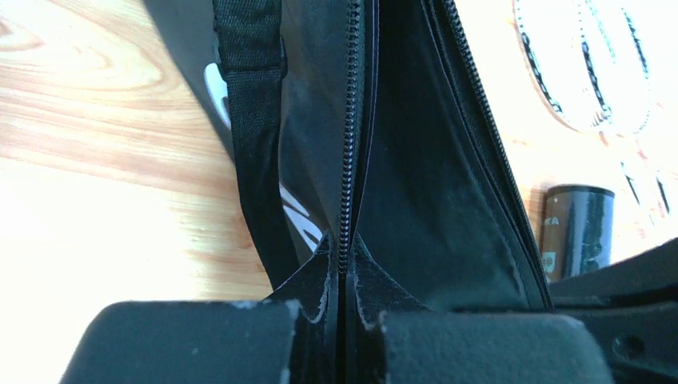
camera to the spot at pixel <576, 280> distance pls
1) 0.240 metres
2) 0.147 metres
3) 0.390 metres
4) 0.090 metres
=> 2)
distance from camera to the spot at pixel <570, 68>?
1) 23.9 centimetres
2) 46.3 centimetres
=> 2)
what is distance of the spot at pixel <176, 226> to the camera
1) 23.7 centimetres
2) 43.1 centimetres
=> 1)
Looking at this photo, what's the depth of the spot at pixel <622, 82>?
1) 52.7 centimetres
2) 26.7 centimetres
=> 1)
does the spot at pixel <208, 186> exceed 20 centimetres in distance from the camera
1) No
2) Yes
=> 2)
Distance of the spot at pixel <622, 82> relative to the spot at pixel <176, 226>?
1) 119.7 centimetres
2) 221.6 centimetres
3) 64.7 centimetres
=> 3)
